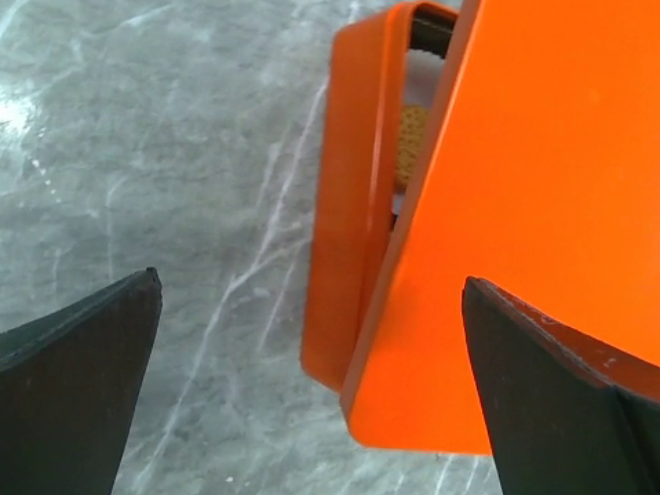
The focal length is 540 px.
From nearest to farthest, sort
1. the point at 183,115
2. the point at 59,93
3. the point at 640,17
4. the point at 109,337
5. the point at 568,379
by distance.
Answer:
the point at 568,379 < the point at 109,337 < the point at 640,17 < the point at 59,93 < the point at 183,115

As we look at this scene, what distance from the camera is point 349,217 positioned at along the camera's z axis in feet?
0.859

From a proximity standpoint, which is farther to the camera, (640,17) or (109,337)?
(640,17)

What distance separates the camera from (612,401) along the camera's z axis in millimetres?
69

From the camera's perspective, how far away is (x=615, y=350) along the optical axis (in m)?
0.092

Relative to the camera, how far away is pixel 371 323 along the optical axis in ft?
0.685

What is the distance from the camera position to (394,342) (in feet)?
0.677

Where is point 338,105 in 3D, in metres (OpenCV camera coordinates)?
(0.004, -0.074, 0.278)

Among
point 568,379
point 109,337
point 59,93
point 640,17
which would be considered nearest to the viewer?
point 568,379

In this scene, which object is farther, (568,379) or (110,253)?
(110,253)

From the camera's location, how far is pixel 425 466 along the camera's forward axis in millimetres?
360

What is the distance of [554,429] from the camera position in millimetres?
88

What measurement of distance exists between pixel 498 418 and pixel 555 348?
0.032m

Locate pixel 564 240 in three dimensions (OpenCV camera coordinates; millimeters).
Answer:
(91, -3, 209)

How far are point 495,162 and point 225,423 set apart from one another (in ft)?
0.616

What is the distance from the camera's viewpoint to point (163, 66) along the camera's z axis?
244 mm

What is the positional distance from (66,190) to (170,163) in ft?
0.152

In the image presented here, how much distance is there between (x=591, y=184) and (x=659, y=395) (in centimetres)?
15.1

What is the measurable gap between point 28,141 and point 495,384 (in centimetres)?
20.2

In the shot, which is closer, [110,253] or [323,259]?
[110,253]

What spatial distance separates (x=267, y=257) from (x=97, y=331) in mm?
172

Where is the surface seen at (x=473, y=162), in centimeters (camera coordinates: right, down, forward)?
(5.0, -3.0, 18.9)

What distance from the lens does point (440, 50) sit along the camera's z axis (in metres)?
0.294
